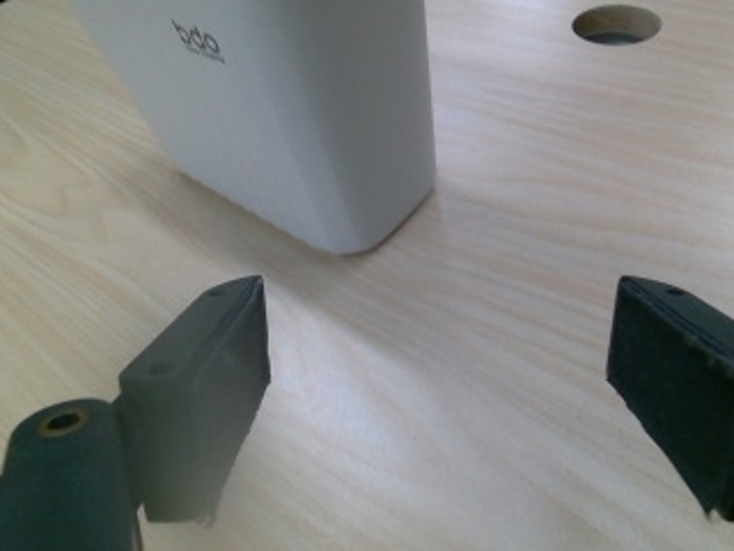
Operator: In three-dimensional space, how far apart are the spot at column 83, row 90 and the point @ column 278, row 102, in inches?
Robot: 11.1 inches
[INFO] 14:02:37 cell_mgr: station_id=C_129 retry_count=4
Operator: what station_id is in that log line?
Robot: The station_id is C_129.
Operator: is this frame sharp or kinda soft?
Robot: It's a bit soft and grainy, with fine detail looking blurred.
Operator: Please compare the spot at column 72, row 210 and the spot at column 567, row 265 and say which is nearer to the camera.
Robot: The spot at column 567, row 265
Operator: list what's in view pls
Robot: White container, wood-grain surface, round hole, dark gripper fingers
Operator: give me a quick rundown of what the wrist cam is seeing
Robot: The camera looks down at a light wood-grain surface with a white, rounded-corner container near the top, partly cut off by the frame. There's a round hole in the surface at the upper right. Two dark gripper fingers are open at the lower left and right, with nothing between them.
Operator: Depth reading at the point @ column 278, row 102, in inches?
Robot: 5.9 inches
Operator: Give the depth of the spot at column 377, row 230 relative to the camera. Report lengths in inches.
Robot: 8.0 inches
